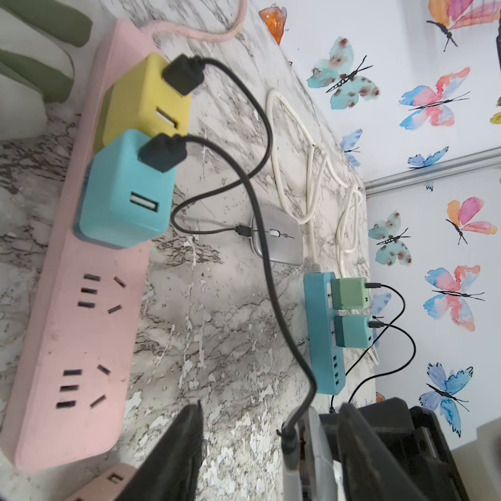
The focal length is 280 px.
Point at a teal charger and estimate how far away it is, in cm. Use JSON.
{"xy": [124, 214], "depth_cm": 11.2}
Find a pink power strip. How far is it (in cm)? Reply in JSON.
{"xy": [62, 425], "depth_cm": 12.4}
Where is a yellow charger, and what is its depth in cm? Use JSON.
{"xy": [143, 105], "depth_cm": 12.4}
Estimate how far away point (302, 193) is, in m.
0.430
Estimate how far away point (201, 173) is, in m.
0.251
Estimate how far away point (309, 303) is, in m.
0.398
